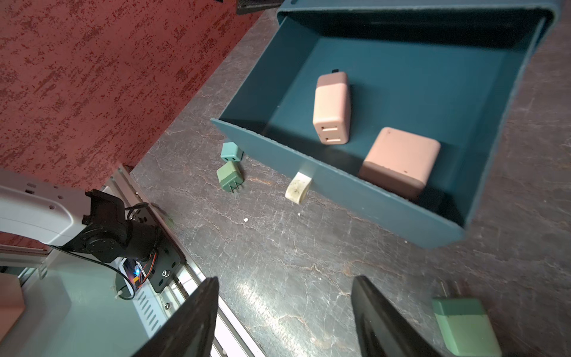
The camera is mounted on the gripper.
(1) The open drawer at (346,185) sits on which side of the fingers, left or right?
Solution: Right.
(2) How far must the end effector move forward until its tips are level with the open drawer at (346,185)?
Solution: 4.3 cm.
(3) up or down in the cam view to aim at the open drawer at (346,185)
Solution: Up.
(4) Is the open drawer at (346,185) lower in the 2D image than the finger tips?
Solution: No.
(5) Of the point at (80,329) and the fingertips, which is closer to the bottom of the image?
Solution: The point at (80,329).
